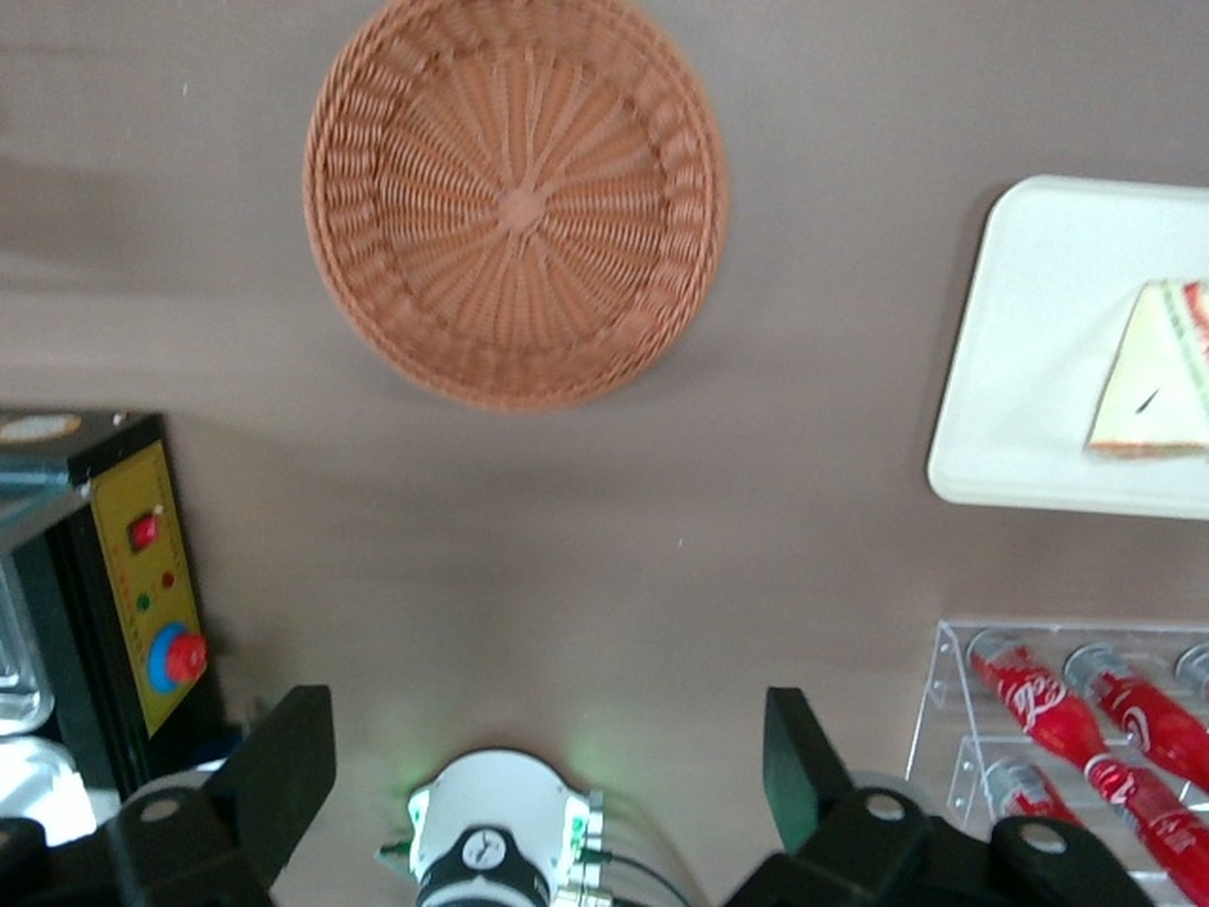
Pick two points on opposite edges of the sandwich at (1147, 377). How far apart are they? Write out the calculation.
Real span: about 14.9 cm
Edges: (1147, 284), (1147, 456)
Span in pixels = 456 - 284 = 172 px
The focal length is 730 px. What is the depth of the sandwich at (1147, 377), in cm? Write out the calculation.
Distance = focal length * real span / span in pixels = 730 * 14.9 / 172 = 63.2 cm
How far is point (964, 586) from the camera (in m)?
0.681
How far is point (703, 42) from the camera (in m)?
0.519
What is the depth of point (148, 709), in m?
0.606
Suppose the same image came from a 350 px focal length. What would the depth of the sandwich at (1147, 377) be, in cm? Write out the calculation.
Distance = focal length * real span / span in pixels = 350 * 14.9 / 172 = 30.3 cm
